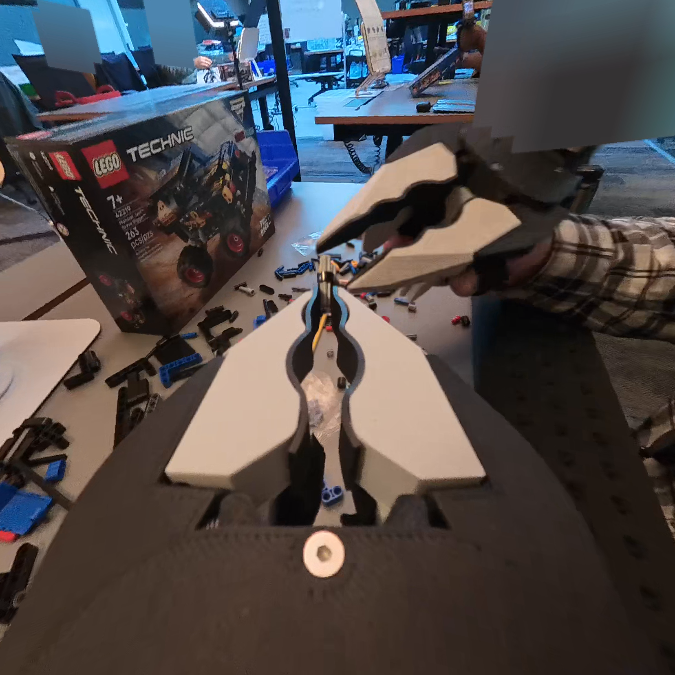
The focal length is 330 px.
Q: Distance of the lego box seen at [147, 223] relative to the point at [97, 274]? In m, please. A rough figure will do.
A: 0.08
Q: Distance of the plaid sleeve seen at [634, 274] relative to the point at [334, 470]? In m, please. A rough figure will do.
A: 0.28
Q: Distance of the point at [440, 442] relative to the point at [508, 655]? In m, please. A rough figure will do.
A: 0.03
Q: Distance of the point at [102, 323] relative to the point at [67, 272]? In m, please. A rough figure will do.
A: 0.18
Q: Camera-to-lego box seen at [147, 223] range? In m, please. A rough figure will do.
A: 0.30
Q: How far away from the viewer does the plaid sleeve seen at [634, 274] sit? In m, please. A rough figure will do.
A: 0.26
